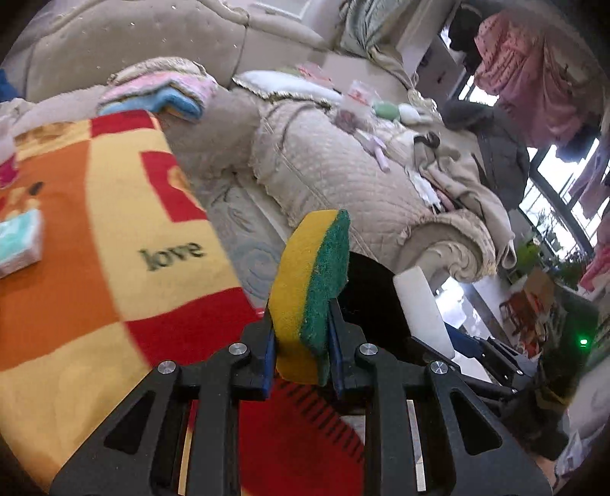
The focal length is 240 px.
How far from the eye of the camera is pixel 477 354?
15.8cm

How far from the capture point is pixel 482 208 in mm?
648

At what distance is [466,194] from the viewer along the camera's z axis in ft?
2.340

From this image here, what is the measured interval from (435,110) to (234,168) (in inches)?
48.69

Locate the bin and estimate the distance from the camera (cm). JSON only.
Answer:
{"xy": [372, 301], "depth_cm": 32.7}

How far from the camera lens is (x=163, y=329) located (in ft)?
0.455

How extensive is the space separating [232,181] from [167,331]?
1093mm

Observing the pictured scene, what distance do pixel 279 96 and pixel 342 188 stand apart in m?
0.726

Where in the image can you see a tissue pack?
(19,242)

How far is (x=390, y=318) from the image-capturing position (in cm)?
31.0

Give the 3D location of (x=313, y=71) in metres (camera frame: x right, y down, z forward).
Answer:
(0.076, -1.178, 1.232)

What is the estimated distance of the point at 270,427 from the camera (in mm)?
122

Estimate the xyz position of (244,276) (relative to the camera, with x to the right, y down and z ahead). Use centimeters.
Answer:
(-19.9, 9.3, 79.3)

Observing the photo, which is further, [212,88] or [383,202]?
[212,88]

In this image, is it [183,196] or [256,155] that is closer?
[183,196]

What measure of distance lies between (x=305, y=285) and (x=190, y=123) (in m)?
0.978

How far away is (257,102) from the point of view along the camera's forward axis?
3.518ft

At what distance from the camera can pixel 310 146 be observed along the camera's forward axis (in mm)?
854

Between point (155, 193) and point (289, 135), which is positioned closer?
point (155, 193)
